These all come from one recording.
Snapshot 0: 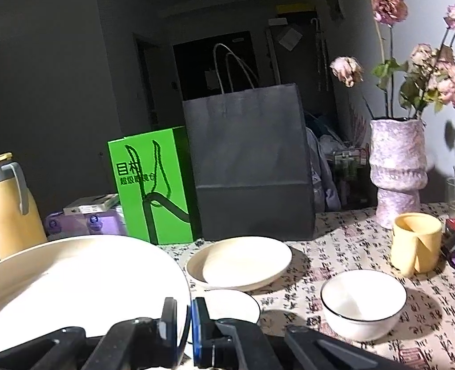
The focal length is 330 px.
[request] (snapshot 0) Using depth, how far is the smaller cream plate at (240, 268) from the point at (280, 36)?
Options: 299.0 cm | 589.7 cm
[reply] 299.0 cm
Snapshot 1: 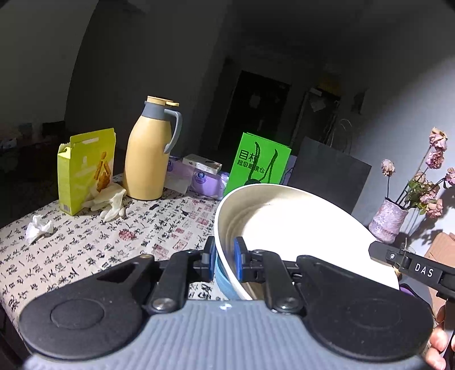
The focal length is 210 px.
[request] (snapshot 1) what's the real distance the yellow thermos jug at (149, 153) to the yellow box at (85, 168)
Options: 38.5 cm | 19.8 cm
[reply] 19.8 cm
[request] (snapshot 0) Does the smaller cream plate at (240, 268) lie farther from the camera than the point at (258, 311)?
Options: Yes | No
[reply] Yes
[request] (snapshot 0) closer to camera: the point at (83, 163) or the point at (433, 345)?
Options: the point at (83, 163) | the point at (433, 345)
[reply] the point at (433, 345)
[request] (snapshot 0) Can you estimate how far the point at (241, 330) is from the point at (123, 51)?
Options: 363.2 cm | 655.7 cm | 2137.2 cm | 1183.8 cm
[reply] 363.2 cm
